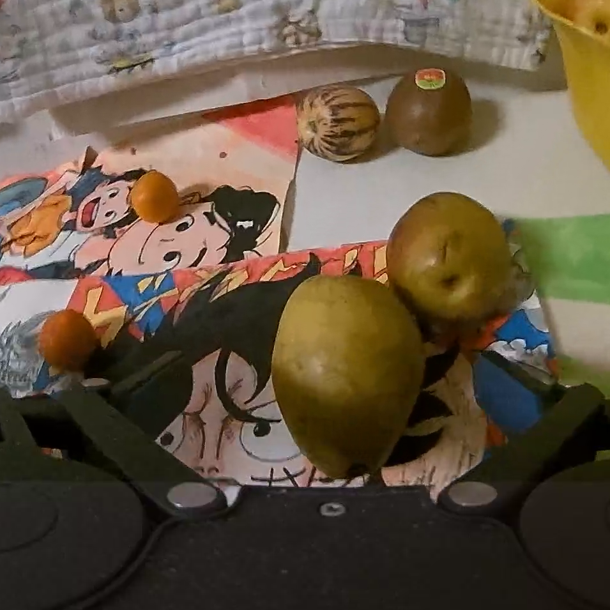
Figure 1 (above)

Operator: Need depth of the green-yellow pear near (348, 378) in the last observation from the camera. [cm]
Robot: About 14.3 cm from the camera.
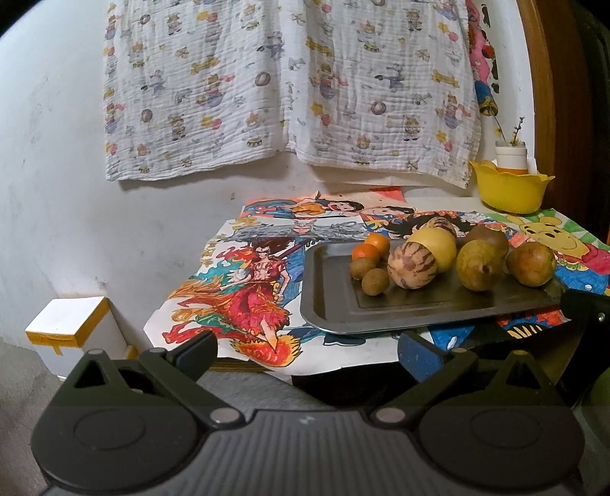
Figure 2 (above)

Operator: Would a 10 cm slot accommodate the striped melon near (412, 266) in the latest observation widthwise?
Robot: yes
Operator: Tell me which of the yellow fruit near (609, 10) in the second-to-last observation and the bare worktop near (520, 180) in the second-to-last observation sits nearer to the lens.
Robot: Going with the yellow fruit.
